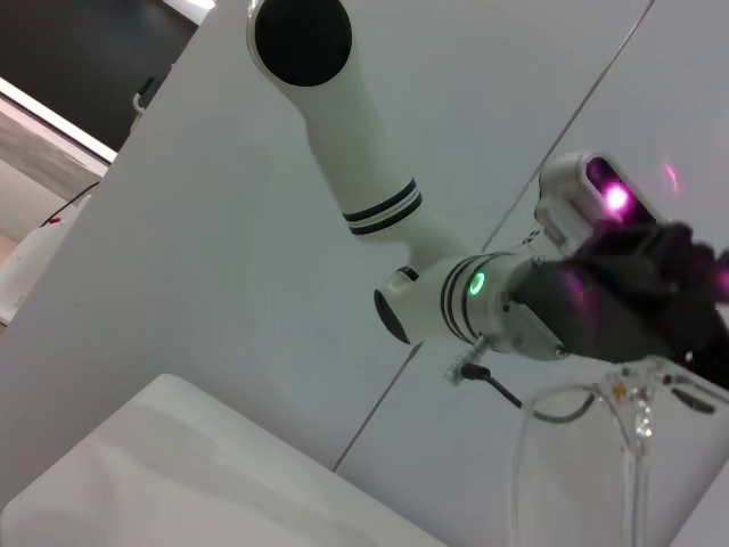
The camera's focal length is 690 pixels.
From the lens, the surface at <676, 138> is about 0.724 m away.
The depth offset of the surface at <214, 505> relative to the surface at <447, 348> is -0.245 m.
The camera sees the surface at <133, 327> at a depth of 0.742 m.
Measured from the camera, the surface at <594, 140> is 0.723 m away.
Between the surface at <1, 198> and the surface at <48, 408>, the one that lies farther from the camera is the surface at <1, 198>.
